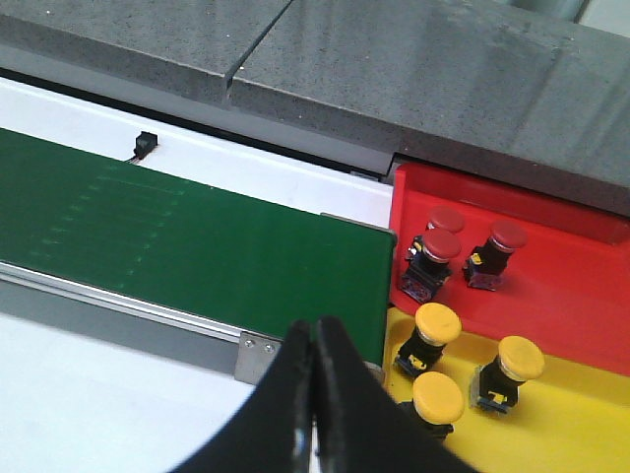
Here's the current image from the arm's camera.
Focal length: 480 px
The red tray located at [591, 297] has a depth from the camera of 0.557 m.
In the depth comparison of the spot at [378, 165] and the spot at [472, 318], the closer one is the spot at [472, 318].
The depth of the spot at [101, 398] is 0.381 m.
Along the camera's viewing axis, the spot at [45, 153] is 0.469 m out.
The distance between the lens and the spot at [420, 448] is 0.065 m.
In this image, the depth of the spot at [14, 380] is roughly 0.379 m.
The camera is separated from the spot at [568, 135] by 0.636 m.
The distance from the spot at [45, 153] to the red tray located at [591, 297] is 0.600 m.
